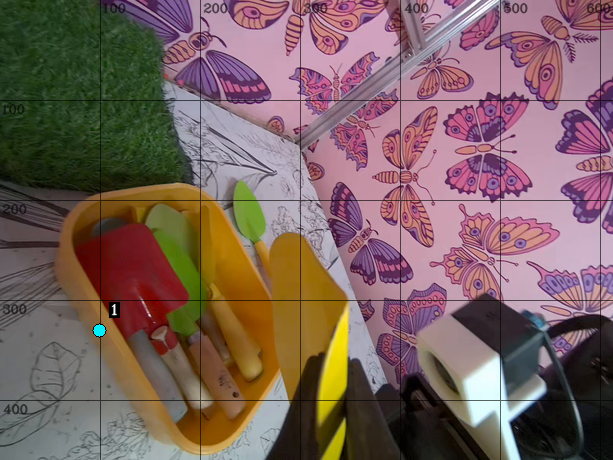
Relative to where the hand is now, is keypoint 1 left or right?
left
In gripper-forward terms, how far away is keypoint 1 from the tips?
0.09m
